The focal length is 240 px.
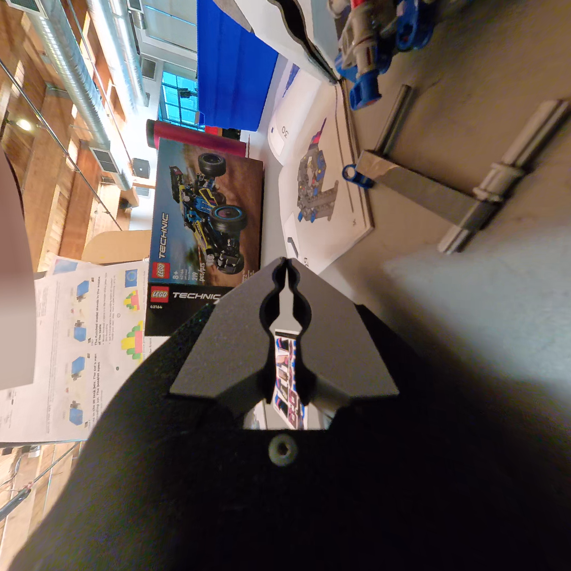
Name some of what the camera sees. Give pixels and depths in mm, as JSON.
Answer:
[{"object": "blue bin", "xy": [231, 62], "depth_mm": 325}]

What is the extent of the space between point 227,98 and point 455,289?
0.443m

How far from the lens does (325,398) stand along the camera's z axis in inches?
2.72

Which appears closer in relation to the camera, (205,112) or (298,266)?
(298,266)

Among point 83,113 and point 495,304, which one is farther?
point 83,113

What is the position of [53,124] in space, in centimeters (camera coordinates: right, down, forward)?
(-375.4, -260.9, 387.4)

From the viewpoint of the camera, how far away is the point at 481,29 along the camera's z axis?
0.073m

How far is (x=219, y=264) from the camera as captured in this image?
1.066ft

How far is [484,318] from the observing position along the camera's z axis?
2.66 inches

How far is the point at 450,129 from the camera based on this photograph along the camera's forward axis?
8.1 cm

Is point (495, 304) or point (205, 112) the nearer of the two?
point (495, 304)

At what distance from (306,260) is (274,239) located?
0.356ft

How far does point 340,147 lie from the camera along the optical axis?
14.5 cm

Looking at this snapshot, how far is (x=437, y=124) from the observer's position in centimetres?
8.6

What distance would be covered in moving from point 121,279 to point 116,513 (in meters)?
0.462

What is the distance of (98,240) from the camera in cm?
44.5

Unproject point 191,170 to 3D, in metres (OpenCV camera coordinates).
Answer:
(-0.126, -0.154, 0.321)

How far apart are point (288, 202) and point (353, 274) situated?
11.4cm
